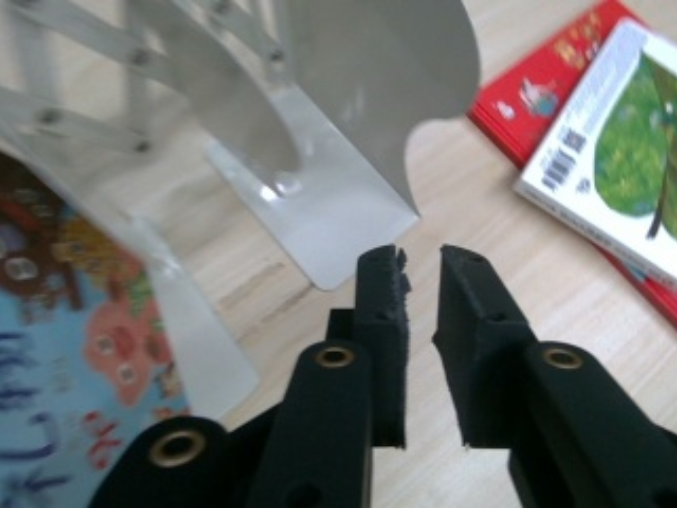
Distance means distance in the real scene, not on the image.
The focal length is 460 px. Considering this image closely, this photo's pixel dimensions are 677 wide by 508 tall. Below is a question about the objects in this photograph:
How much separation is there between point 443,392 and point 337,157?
0.566 feet

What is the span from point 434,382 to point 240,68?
207mm

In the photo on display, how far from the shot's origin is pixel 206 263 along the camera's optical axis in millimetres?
304

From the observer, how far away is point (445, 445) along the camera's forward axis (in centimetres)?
27.1

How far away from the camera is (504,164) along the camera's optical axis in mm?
325

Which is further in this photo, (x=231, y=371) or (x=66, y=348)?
(x=231, y=371)

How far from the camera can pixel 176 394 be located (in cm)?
26.8

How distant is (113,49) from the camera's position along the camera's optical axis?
0.22 metres

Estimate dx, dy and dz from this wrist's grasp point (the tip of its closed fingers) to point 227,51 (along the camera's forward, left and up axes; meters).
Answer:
(0.058, 0.060, 0.081)

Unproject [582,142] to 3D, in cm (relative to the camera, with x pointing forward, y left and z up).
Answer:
(30.2, -16.8, 7.7)

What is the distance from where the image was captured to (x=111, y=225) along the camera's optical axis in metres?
0.28

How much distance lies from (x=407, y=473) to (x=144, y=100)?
0.851 ft

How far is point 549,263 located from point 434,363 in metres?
0.11

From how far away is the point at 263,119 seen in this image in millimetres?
196

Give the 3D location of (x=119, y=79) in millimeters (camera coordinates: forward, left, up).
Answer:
(346, 157, 126)

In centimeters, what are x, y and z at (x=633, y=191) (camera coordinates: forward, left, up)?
(29.1, -19.8, 4.2)

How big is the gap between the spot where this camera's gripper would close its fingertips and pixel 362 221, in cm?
20.0

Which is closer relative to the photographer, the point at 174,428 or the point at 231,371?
the point at 174,428

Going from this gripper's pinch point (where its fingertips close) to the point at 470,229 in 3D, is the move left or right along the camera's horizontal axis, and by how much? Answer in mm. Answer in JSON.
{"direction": "right", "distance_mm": 72}

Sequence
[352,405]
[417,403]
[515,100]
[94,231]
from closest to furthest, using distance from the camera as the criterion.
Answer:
[352,405] → [94,231] → [417,403] → [515,100]

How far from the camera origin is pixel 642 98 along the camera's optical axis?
0.32 meters

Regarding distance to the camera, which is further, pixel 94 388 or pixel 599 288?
pixel 599 288

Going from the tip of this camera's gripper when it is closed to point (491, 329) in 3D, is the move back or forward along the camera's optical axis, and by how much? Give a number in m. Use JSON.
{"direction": "back", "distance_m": 0.037}

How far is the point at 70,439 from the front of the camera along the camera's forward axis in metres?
0.18

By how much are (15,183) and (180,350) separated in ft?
0.41

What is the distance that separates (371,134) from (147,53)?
0.426 ft

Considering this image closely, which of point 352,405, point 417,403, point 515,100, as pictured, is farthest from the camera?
point 515,100
